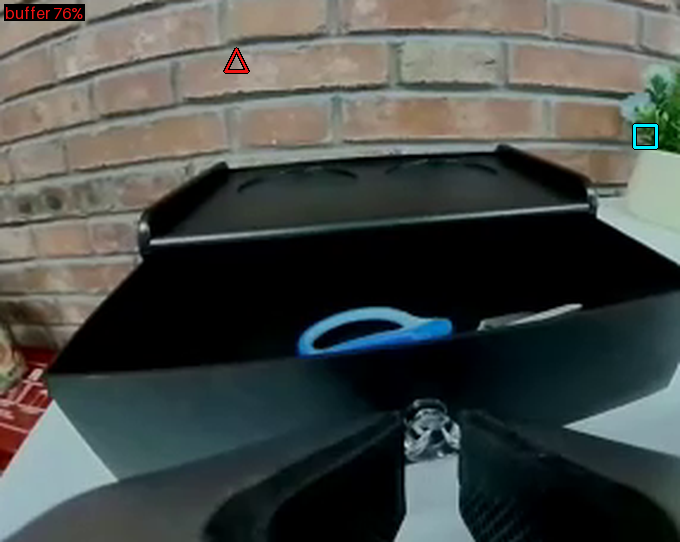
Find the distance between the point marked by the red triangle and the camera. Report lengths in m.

It's about 0.363 m away.

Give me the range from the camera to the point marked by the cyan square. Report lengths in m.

Close to 0.282 m.

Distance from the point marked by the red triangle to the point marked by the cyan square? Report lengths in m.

About 0.466 m apart.

